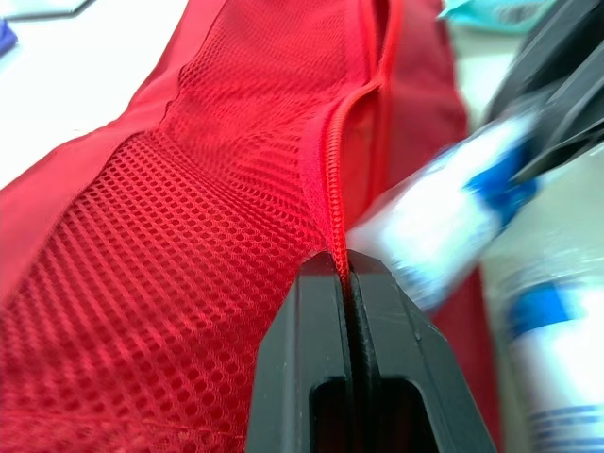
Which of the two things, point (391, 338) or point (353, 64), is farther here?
point (353, 64)

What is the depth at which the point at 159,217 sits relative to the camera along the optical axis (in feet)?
0.461

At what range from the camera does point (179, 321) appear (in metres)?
0.106

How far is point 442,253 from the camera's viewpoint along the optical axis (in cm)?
10.7

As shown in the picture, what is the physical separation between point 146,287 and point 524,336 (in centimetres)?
12.1

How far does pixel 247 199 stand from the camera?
0.142 meters

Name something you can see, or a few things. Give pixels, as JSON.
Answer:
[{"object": "mesh pocket", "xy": [160, 255]}]

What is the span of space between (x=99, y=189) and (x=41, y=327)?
6.2cm

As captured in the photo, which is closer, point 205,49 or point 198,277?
point 198,277

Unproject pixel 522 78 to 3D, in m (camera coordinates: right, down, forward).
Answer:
(0.070, -0.048, 0.118)

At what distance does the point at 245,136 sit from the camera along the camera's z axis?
169 millimetres

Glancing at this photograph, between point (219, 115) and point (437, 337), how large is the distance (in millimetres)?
154

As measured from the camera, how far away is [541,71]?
0.112 metres

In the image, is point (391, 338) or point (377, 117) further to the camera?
point (377, 117)

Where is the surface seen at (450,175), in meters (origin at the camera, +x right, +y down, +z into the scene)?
(0.046, -0.016, 0.115)

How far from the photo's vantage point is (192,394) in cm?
9.0

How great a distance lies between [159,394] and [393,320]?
0.064m

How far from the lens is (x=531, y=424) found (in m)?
0.107
